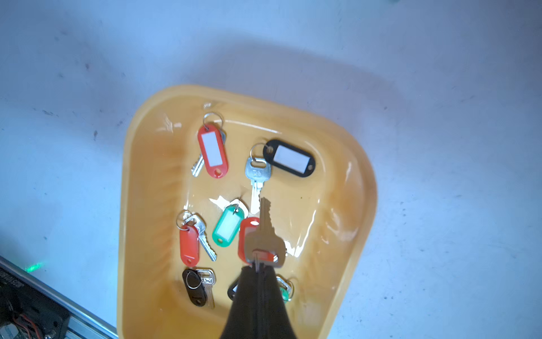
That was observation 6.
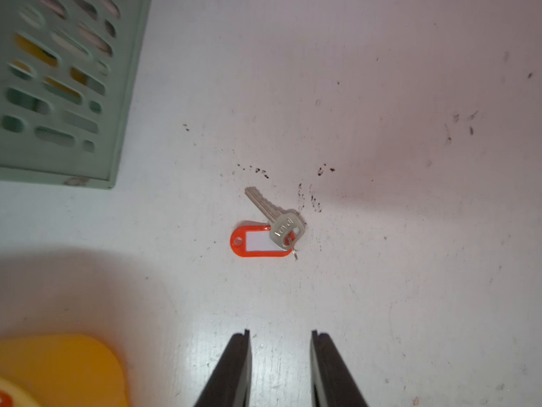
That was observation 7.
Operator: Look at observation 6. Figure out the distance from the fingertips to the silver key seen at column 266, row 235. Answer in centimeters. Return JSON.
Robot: {"answer_cm": 1.9}
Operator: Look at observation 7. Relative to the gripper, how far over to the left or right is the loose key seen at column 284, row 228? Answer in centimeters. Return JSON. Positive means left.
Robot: {"left_cm": 0.2}
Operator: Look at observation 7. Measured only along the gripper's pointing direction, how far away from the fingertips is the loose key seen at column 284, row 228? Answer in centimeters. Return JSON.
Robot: {"answer_cm": 9.5}
